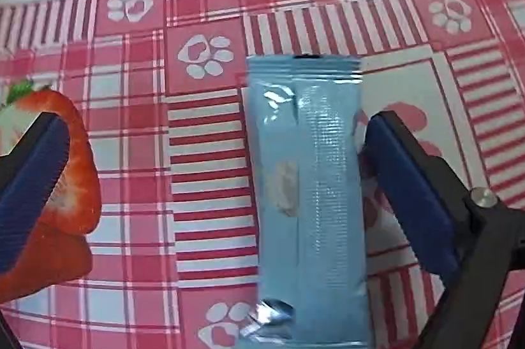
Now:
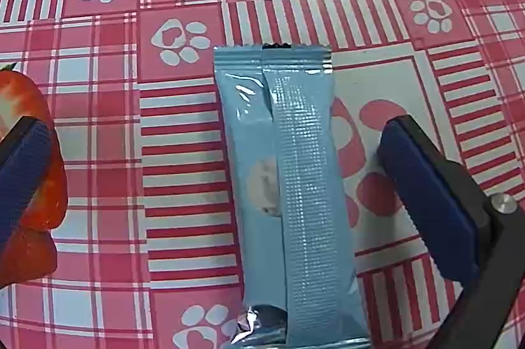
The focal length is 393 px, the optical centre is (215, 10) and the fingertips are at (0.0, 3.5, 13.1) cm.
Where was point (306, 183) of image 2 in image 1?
[325, 188]
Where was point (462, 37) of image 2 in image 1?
[482, 35]
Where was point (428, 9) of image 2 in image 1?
[447, 10]
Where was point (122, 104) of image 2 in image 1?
[152, 117]
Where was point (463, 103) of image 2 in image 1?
[483, 103]
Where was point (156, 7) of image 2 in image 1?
[182, 24]
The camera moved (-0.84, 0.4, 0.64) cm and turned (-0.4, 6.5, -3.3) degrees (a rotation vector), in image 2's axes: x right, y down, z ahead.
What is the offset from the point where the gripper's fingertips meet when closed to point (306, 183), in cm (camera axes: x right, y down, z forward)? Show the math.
Same point in image 1: (325, 188)
Lens distortion: significant, but it mostly cancels in the depth
Without the rotation = (325, 188) rotated by (0.4, -6.5, 3.3) degrees = (268, 185)
Parallax in x = 268 - 306 = -38 px
Pixels from centre = 268 - 215 = 53 px
Depth = (focal length * move right - pixels from centre * move ahead) / parallax = (393 * (-0.84) - 53 * 0.64) / (-38) = (-330.12 - 33.92) / (-38) = -364.04 / (-38) = 9.6 cm
Right of the camera ~ 2.4 cm
Down from the camera ~ 4.6 cm
From the fingertips = (right, down, depth) - fingertips = (2.4, 4.6, 9.6) - (0.0, 3.5, 13.1) = (2.4, 1.1, -3.5) cm
Is that point where the fingertips would close? maybe
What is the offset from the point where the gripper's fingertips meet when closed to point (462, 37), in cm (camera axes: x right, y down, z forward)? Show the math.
Same point in image 1: (482, 35)
Lens distortion: too large to triangulate
Depth by eye ~ 12.9 cm
Right of the camera ~ 9.5 cm
Down from the camera ~ 1.0 cm
From the fingertips = (right, down, depth) - fingertips = (9.5, 1.0, 12.9) - (0.0, 3.5, 13.1) = (9.5, -2.5, -0.2) cm
Is that point where the fingertips would close? no
